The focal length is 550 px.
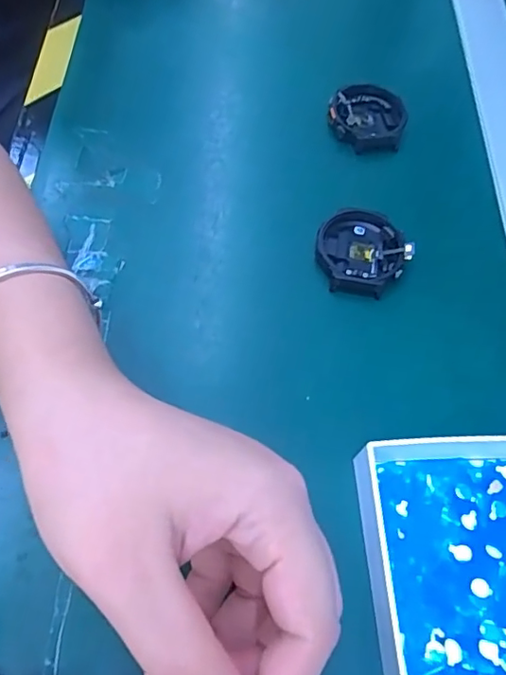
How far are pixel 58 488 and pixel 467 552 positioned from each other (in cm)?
17.8

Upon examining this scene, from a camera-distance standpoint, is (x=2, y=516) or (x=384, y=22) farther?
(x=384, y=22)

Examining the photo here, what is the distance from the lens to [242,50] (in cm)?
46.9

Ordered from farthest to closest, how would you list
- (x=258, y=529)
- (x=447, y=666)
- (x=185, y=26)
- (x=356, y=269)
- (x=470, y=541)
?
1. (x=185, y=26)
2. (x=356, y=269)
3. (x=470, y=541)
4. (x=447, y=666)
5. (x=258, y=529)

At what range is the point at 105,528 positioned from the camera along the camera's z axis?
146mm

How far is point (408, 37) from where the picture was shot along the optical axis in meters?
0.475

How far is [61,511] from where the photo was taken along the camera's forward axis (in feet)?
0.507

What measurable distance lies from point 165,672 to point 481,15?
1.695ft

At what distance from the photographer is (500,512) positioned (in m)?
0.252

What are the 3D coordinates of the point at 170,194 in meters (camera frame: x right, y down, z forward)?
(-0.051, -0.087, 0.329)

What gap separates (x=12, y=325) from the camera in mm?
193

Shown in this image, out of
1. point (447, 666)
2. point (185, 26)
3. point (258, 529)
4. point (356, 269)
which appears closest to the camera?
point (258, 529)

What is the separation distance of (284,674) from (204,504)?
0.051 meters

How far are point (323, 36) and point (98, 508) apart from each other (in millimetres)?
477

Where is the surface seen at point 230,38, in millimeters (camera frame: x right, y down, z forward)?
(-20, -254, 460)

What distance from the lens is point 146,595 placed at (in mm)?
142

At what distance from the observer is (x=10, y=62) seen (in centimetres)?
52.8

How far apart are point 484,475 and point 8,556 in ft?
0.708

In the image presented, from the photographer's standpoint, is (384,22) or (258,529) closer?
(258,529)

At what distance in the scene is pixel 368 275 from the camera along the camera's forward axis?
303 millimetres

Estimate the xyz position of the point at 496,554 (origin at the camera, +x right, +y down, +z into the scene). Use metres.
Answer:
(0.104, 0.094, 0.243)

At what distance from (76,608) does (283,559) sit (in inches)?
4.61

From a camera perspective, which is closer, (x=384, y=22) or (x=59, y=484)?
(x=59, y=484)
